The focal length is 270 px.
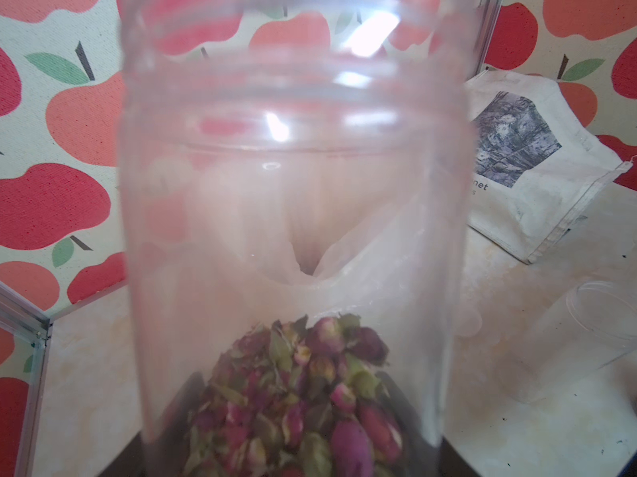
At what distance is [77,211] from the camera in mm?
440

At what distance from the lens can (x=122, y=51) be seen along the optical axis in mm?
368

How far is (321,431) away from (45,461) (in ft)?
1.567

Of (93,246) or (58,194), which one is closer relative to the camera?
(58,194)

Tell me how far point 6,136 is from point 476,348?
2.431 ft

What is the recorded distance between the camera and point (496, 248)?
0.523 metres

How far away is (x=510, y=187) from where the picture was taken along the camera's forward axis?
1.682 feet

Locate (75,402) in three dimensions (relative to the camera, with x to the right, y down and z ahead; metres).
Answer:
(-0.382, 0.241, 0.380)

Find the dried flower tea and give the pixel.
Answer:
(305, 392)

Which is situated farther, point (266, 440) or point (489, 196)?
point (489, 196)

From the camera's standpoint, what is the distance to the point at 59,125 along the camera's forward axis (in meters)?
0.368

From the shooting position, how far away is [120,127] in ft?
1.270

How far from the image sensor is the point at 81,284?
0.512 metres

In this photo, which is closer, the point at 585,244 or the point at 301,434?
the point at 301,434

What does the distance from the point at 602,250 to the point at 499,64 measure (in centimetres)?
50.8

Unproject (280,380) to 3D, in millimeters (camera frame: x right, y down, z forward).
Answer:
(-46, 152, 304)

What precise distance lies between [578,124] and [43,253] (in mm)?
1033

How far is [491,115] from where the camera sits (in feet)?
1.904
